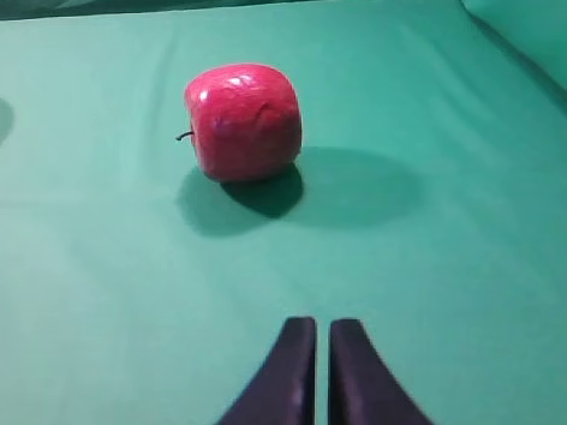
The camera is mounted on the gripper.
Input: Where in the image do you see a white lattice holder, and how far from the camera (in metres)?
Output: This image doesn't seem to have a white lattice holder in it.
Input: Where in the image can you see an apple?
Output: [243, 120]
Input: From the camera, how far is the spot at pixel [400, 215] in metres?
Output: roughly 0.362m
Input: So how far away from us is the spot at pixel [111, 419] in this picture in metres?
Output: roughly 0.273m
